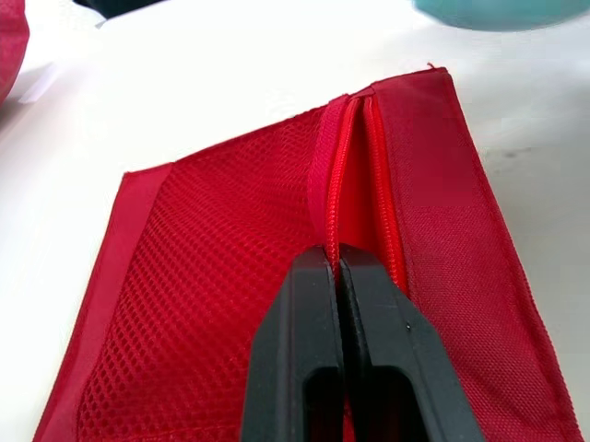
Estimate how far from the lens pixel 235,235 is. In inches, please.

Pixel 235,235 lies at roughly 5.6 inches from the camera.

Pixel 143,117 or pixel 392,182, farther from camera?

Of pixel 143,117 and pixel 392,182, the more distant from the viewpoint is pixel 143,117.

i need the depth for pixel 118,258
In inches, please.

Pixel 118,258 lies at roughly 7.2 inches from the camera.

Please report the distance between the lens and pixel 200,198. In inches, please.

From the lens, pixel 200,198 is about 6.6 inches away.

Where along the depth axis is pixel 481,343, counting from the camera in inches?

The scene depth at pixel 481,343 is 3.5 inches.

Give the depth of pixel 97,336 relative to the camera. In inches, please.

The scene depth at pixel 97,336 is 6.0 inches.

